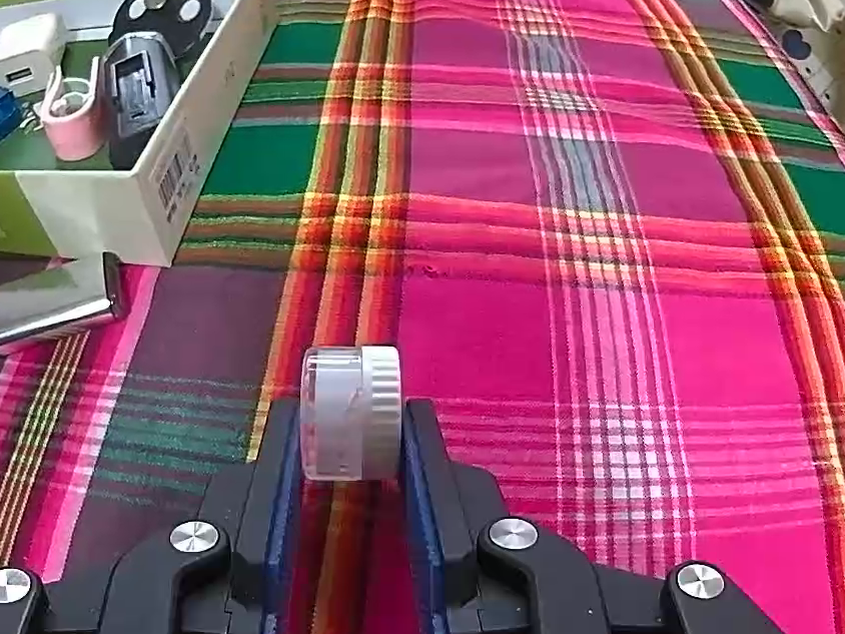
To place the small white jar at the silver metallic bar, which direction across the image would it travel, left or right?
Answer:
left
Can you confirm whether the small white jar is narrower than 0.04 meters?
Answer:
yes
